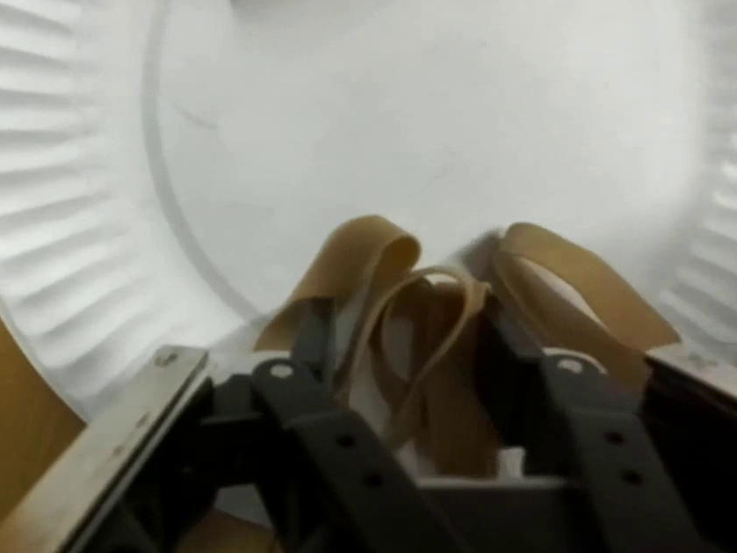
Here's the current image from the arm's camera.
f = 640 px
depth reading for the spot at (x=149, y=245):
6.0 in
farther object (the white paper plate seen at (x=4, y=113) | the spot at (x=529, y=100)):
the spot at (x=529, y=100)
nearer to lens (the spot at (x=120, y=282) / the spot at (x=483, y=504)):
the spot at (x=483, y=504)
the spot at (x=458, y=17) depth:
6.4 in
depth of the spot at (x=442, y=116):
6.6 in
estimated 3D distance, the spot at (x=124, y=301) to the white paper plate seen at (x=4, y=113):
2.0 in
